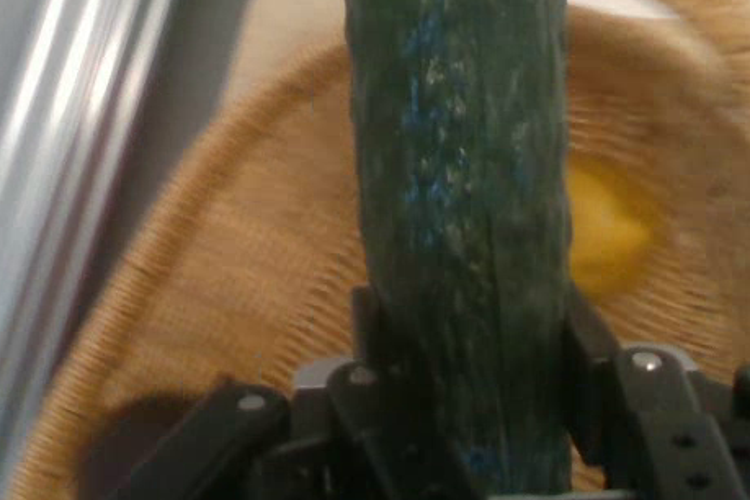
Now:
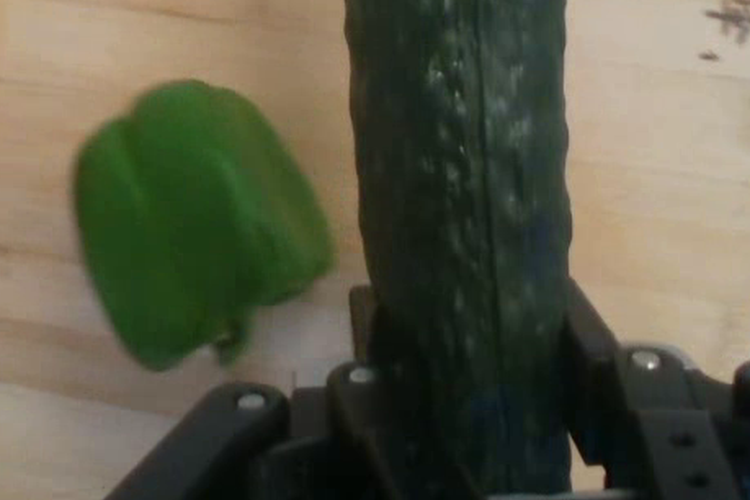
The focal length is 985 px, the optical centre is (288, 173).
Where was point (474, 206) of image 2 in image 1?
moved
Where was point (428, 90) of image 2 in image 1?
moved
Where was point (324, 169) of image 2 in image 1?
out of view
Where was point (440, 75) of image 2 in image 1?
moved
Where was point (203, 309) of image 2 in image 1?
out of view
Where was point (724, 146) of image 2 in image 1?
out of view
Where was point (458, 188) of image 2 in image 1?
moved
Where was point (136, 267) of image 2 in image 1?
out of view
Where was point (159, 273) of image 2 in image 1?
out of view
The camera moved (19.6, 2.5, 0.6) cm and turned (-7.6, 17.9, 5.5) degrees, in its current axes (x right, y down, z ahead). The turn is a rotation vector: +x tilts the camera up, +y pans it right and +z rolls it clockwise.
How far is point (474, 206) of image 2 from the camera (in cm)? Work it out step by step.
Same point in image 1: it moved, so can't triangulate
Depth: about 14.8 cm
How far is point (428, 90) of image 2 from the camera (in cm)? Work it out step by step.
Same point in image 1: it moved, so can't triangulate
Depth: about 14.6 cm
